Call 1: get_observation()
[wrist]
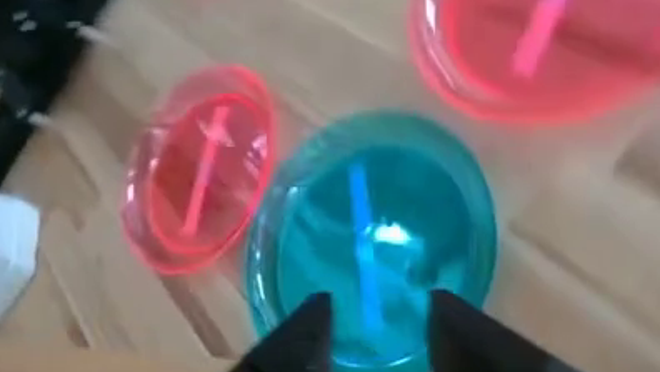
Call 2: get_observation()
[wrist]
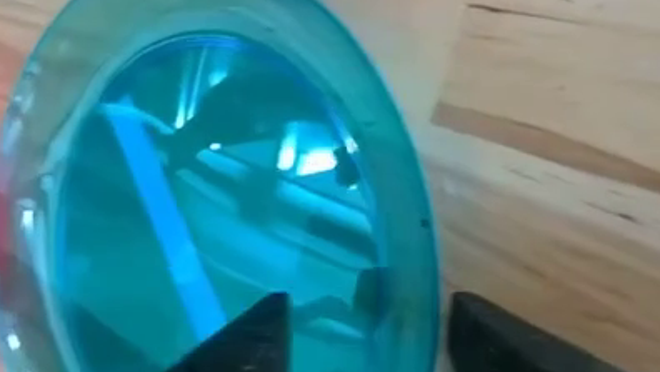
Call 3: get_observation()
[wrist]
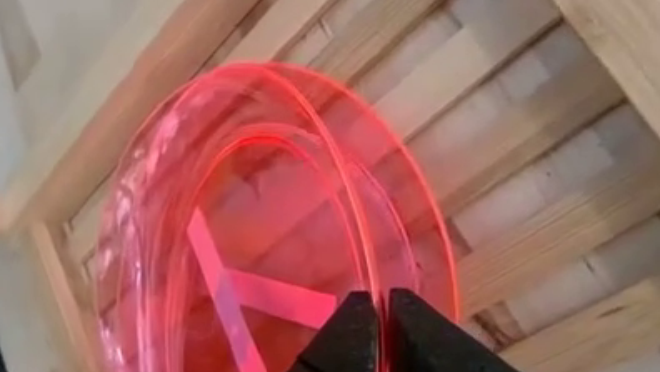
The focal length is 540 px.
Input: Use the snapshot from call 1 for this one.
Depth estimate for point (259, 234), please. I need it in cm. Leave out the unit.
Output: 33.9
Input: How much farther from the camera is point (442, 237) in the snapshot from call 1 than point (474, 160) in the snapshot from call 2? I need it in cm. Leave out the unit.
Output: 18.2
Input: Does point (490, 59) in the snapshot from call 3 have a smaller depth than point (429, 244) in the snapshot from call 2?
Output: no
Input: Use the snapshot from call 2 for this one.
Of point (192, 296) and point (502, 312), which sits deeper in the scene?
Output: point (192, 296)
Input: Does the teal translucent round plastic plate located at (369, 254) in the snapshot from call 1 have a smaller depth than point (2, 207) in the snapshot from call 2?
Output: no
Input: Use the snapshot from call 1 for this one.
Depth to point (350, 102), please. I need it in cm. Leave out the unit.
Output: 34.4
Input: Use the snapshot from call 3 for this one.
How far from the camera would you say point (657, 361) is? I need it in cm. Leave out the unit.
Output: 12.6
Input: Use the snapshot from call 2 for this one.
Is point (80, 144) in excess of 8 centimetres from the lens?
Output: yes
